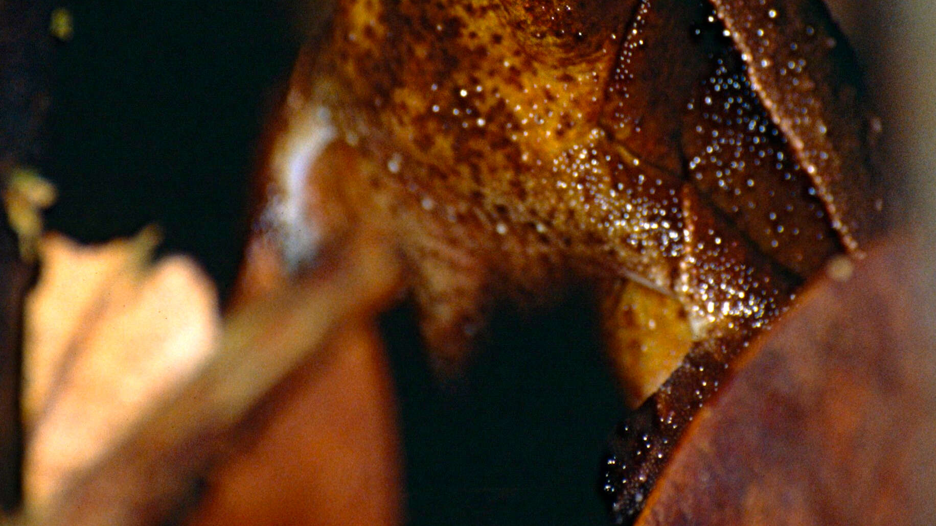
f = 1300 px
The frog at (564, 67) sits 0.070 m from the camera.
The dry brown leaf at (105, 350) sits 0.069 m from the camera.
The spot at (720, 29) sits 0.068 m from the camera.
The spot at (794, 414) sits 0.058 m from the camera.
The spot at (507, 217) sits 0.075 m from the camera.
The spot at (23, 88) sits 0.052 m from the camera.
